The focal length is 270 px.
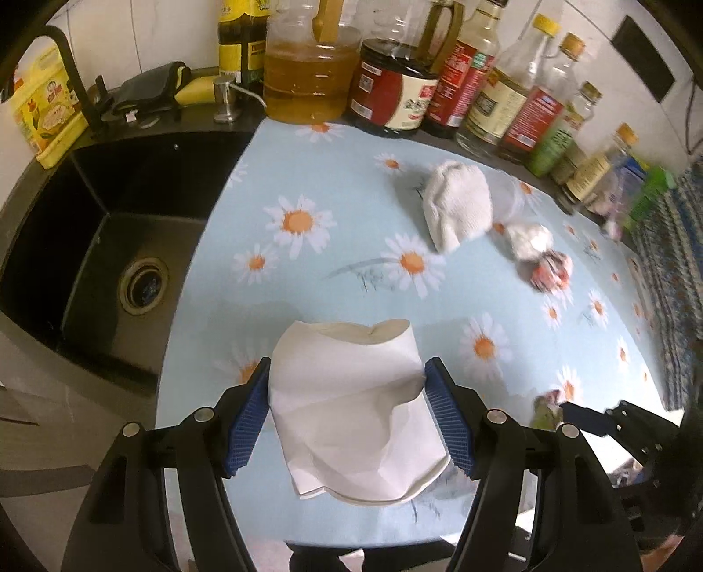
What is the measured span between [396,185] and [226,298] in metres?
0.20

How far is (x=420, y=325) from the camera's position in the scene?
210 mm

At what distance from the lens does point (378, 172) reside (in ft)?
0.89

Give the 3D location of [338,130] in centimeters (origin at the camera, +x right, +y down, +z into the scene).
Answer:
(-1.8, -20.1, 29.1)

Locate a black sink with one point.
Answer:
(110, 247)

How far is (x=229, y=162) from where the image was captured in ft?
1.00

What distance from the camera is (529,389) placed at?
0.20 m

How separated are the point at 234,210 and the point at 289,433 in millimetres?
197

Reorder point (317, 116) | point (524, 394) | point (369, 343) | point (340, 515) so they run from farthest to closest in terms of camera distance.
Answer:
1. point (317, 116)
2. point (524, 394)
3. point (340, 515)
4. point (369, 343)

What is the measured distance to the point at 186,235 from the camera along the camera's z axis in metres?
0.41

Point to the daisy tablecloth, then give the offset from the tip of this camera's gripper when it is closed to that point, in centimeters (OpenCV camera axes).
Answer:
[352,185], offset (-0.1, -14.3, 12.5)

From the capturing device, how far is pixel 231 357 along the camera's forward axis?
17.5 cm

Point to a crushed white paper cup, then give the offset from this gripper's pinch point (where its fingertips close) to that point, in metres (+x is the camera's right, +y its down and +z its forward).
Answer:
(352, 409), offset (0.000, 0.009, -0.034)

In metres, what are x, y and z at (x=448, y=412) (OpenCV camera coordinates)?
(0.033, 0.041, 0.085)

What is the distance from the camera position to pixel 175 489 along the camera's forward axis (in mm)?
126

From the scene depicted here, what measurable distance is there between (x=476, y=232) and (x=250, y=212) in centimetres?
20.4

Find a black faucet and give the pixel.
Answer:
[70,66]

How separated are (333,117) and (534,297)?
0.32 metres

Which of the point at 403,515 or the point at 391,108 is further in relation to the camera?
the point at 391,108

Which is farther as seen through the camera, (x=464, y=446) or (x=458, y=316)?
(x=458, y=316)

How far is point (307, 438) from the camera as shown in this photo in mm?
94

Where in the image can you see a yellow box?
[46,110]
